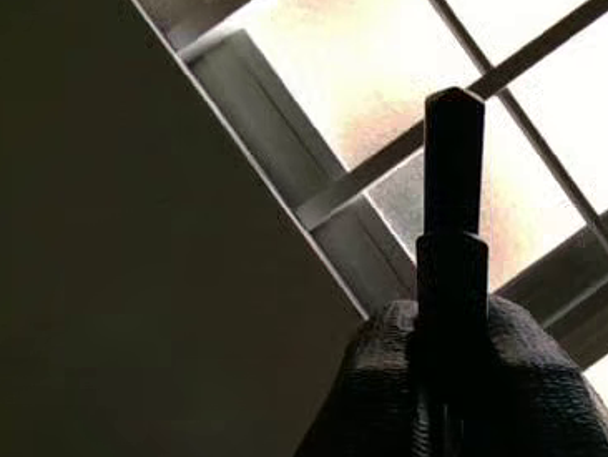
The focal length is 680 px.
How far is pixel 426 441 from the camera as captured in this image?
0.212 ft

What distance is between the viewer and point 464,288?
8.2 cm

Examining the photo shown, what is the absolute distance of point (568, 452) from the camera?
59 millimetres

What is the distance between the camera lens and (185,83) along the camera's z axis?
0.465 metres

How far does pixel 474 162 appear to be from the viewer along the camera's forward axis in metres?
0.083

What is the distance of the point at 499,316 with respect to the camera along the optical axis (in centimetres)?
8.6

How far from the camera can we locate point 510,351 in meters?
0.075

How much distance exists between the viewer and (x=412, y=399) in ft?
0.225

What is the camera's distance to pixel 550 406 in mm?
64

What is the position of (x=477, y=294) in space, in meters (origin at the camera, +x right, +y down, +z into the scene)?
(0.022, 0.008, 0.082)
